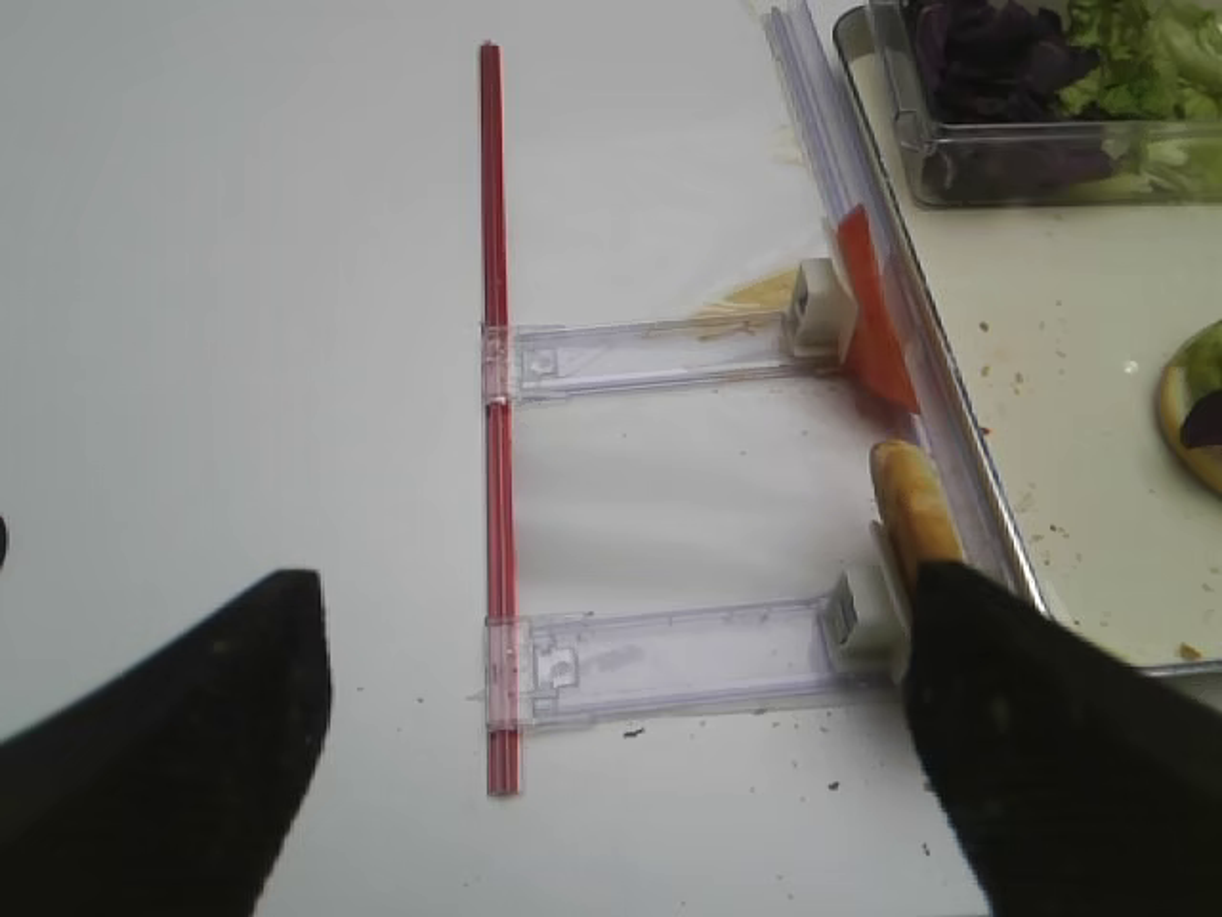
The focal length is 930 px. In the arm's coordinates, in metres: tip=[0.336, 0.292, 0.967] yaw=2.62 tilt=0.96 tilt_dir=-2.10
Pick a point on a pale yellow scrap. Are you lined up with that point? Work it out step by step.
Pale yellow scrap: at (749, 291)
Where the gripper would land if lowered vertically: (608, 876)
Error right in the picture ~ 0.067 m
Error up in the picture ~ 0.239 m
Picture right, in the arm's axes = (cos(yaw), sin(yaw)) = (cos(2.62), sin(2.62)) = (-0.867, 0.498)
Picture up, in the arm's axes = (-sin(yaw), cos(yaw)) = (-0.498, -0.867)
Move = error right * picture right + error up * picture up = 0.067 * (-0.867, 0.498) + 0.239 * (-0.498, -0.867) = (-0.177, -0.174) m
New position = tip + move = (0.336, 0.292) + (-0.177, -0.174) = (0.159, 0.118) m
Length of the move = sqrt((-0.177)**2 + (-0.174)**2) = 0.248 m
Lined up (within 0.02 m)? 0.248 >= 0.02, so no
